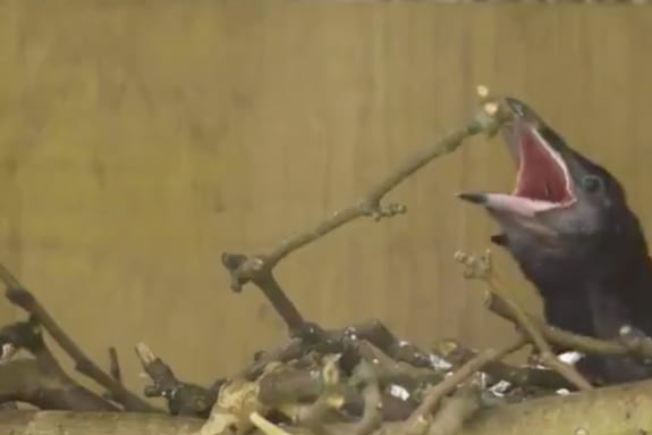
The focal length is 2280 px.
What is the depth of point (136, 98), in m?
1.770
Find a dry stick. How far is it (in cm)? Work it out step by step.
Location: (350, 214)
Edges: (236, 291), (498, 109)
Size in pixels = sqrt((498 - 236)^2 + (291 - 109)^2) = 319 px
True size: about 17.6 cm
Distance = focal length * true size / size in pixels = 2280 * 17.6 / 319 = 125.8 cm
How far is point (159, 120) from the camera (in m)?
1.768
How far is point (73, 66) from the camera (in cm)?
177.2
